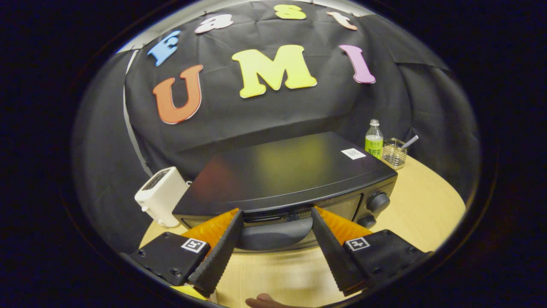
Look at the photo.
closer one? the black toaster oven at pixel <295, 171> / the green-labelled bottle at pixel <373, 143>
black toaster oven

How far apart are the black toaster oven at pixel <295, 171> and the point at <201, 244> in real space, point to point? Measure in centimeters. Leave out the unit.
15.5

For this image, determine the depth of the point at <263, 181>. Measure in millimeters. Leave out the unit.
185

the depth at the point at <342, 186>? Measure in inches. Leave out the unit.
5.6

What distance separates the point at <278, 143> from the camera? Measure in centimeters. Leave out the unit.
31.0

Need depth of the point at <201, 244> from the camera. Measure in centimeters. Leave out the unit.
6.3

